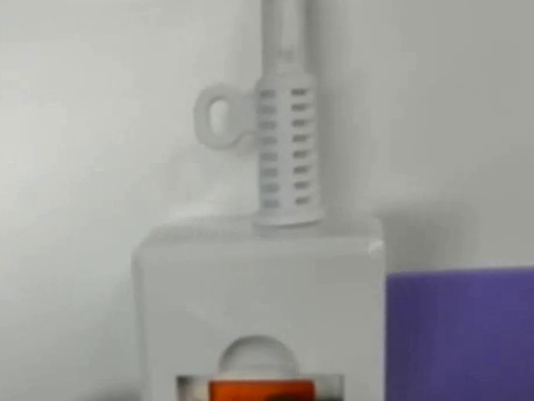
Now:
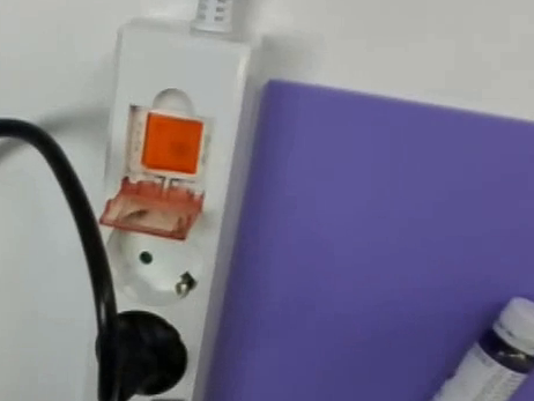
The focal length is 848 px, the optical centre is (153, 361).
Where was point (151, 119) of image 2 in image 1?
[219, 392]
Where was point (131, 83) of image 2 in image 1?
[170, 341]
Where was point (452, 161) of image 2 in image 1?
out of view
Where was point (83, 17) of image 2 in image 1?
[68, 243]
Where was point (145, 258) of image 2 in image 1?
out of view
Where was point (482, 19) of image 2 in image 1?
out of view
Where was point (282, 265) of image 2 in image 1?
out of view
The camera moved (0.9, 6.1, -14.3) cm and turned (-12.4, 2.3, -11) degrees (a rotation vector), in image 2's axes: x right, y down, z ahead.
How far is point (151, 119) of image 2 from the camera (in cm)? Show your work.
Same point in image 1: (219, 392)
Lens distortion: small
Without the rotation = (219, 392) rotated by (12.4, -2.3, 11) degrees = (196, 217)
Parallax in y = 217 - 119 = 98 px
Pixels from centre = 217 - 361 = -144 px
Depth = (focal length * move down - pixels from centre * move ahead) / parallax = (848 * 6.1 - (-144) * (-14.3)) / 98 = (5172.8 - 2059.2) / 98 = 3113.6 / 98 = 31.8 cm
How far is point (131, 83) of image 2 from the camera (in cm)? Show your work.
Same point in image 1: (170, 341)
Lens distortion: small
Without the rotation = (170, 341) rotated by (12.4, -2.3, 11) degrees = (158, 155)
Parallax in y = 155 - 83 = 72 px
Pixels from centre = 155 - 361 = -206 px
Depth = (focal length * move down - pixels from centre * move ahead) / parallax = (848 * 6.1 - (-206) * (-14.3)) / 72 = (5172.8 - 2945.8) / 72 = 2227 / 72 = 30.9 cm
